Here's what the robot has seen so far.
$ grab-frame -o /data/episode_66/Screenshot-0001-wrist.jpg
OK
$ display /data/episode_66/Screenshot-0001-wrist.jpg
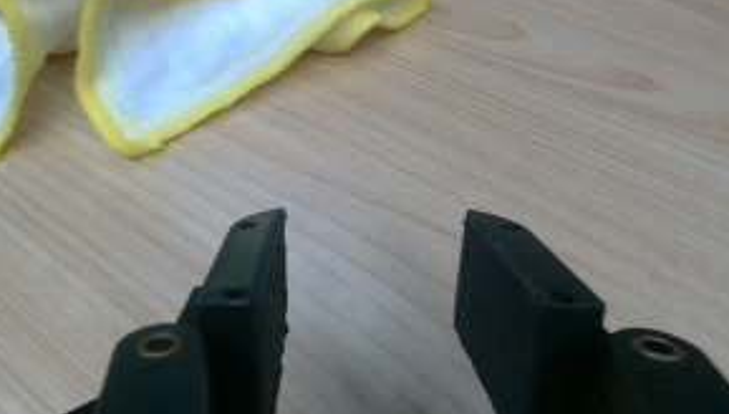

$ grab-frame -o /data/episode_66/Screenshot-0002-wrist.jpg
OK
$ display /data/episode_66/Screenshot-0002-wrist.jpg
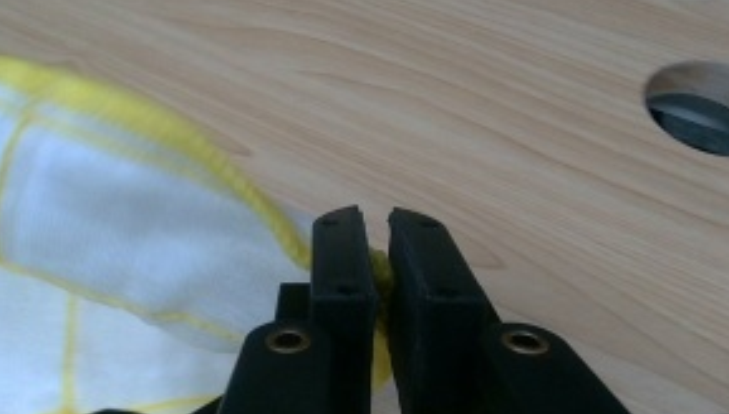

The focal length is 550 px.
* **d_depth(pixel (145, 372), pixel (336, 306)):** 6.6 cm.
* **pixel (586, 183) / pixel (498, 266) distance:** 4.8 cm.
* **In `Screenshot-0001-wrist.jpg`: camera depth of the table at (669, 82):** 20.3 cm.
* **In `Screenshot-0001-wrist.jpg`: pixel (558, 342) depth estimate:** 7.3 cm.
